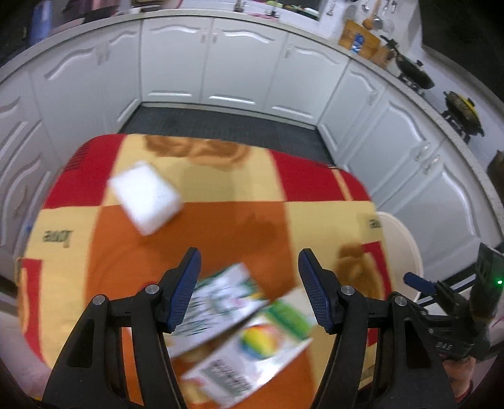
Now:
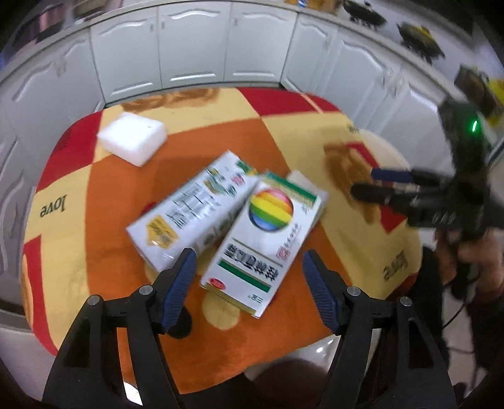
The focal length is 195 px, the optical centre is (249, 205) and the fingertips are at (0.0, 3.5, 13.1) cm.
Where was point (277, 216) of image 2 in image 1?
[261, 352]
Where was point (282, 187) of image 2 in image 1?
[277, 323]
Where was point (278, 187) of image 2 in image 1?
[273, 323]
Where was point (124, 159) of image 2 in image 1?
[132, 219]
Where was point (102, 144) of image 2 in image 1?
[112, 191]
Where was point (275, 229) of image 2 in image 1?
[258, 358]
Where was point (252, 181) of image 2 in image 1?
[253, 306]
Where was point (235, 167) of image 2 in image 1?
[241, 287]
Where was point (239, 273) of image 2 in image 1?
[220, 380]
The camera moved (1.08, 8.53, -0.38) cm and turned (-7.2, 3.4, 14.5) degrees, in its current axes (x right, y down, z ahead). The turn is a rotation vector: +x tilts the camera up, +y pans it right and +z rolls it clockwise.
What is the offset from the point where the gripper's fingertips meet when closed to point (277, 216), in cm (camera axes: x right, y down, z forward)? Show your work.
Match in image 1: (261, 352)
Lens distortion: too large to triangulate
Depth ≈ 14.4 cm
Right of the camera = (x - centre x) × depth / focal length = (277 - 249) × 14.4 / 195 = 2.1 cm
Down from the camera = (y - centre y) × depth / focal length = (216 - 205) × 14.4 / 195 = 0.8 cm
From the fingertips = (right, down, depth) - fingertips = (2.1, 0.8, 14.4) - (0.0, 3.5, 13.1) = (2.1, -2.7, 1.3) cm
If I closed now, would that point be between the fingertips? no
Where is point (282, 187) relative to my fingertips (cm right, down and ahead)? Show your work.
Match in image 1: (277, 323)
Lens distortion: too large to triangulate
Depth ≈ 15.1 cm
Right of the camera = (x - centre x) × depth / focal length = (282 - 249) × 15.1 / 195 = 2.6 cm
Down from the camera = (y - centre y) × depth / focal length = (187 - 205) × 15.1 / 195 = -1.4 cm
From the fingertips = (right, down, depth) - fingertips = (2.6, -1.4, 15.1) - (0.0, 3.5, 13.1) = (2.6, -4.9, 2.0) cm
If I closed now, would that point be between the fingertips? no
